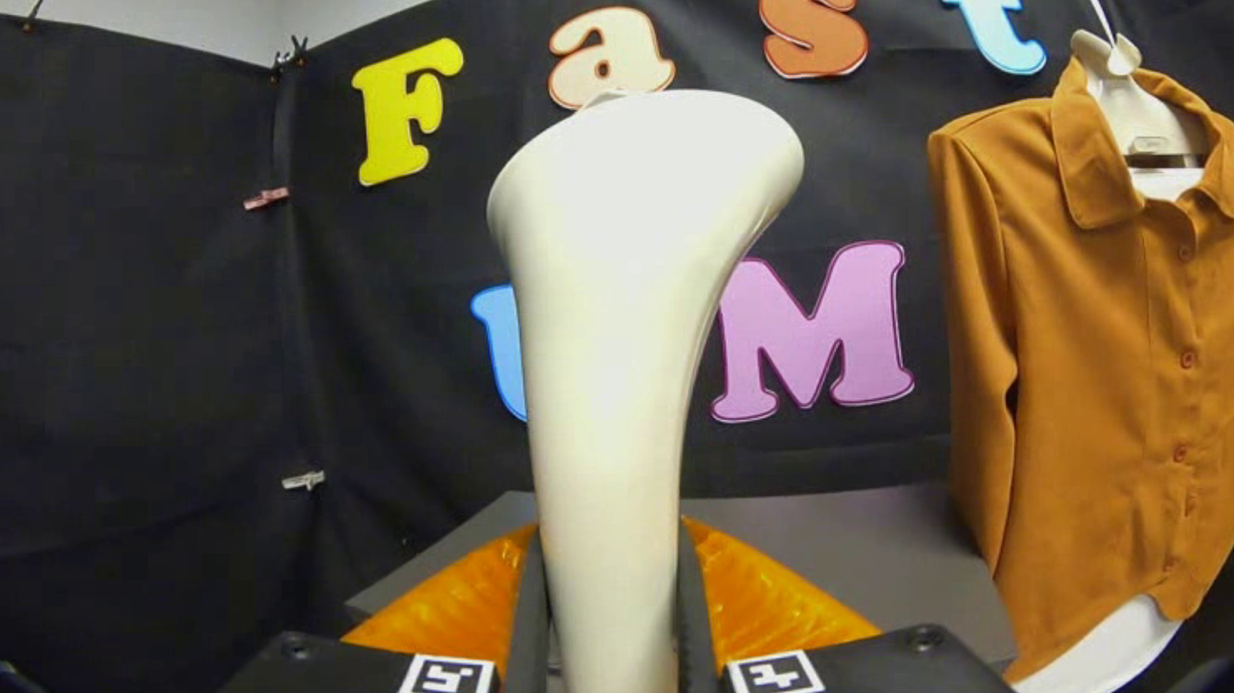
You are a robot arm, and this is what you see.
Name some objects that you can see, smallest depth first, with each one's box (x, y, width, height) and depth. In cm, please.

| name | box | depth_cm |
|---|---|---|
| pink letter M | [711, 242, 203, 181] | 85.9 |
| blue letter U | [471, 283, 55, 138] | 100.7 |
| yellow letter F | [351, 38, 112, 149] | 104.1 |

